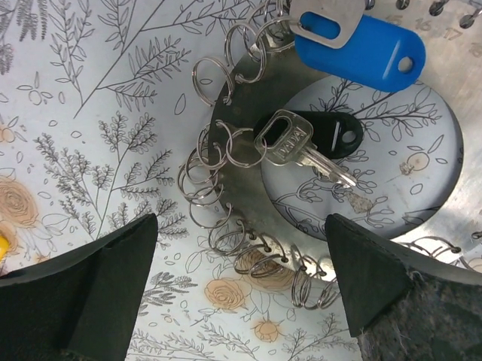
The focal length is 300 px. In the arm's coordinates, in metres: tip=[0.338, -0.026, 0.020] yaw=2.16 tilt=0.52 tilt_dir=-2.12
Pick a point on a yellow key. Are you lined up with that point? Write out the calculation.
Yellow key: at (4, 244)
Spot straight below the gripper: (248, 208)
Error right in the image ≈ -0.189 m
Error up in the image ≈ -0.052 m
Image right, in the arm's axes = (cos(yaw), sin(yaw)) = (cos(2.16), sin(2.16)) = (-0.556, 0.831)
Image up, in the arm's axes = (-sin(yaw), cos(yaw)) = (-0.831, -0.556)
Move = error right × image right + error up × image up = -0.189 × (-0.556, 0.831) + (-0.052) × (-0.831, -0.556) = (0.148, -0.128) m
Target = tip + move = (0.338, -0.026) + (0.148, -0.128) = (0.486, -0.154) m
Length of the move = √(0.148² + (-0.128)²) = 0.196 m
Lined up (within 0.02 m)? 0.196 ≥ 0.02, so no
